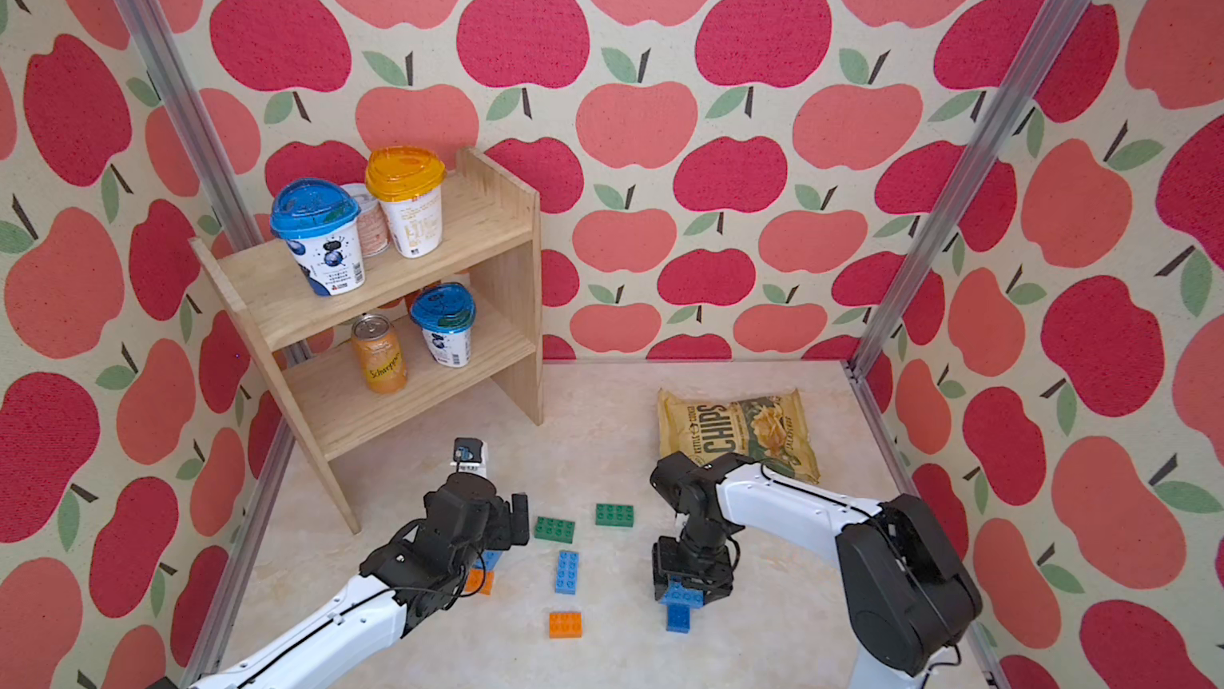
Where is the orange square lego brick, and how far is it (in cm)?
(562, 624), 87.1 cm
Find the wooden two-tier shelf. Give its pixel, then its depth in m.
(492, 253), 0.785 m
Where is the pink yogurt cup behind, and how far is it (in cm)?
(378, 243), 76.0 cm
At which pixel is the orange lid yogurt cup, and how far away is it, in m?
(415, 227), 0.722 m
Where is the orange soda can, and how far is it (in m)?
(378, 349), 0.818 m
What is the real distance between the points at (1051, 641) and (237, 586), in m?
1.20
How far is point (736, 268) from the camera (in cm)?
110.9
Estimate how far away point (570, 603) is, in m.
0.91
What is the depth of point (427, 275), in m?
0.74
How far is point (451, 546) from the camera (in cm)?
61.6
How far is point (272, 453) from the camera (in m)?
1.15
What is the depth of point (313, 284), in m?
0.69
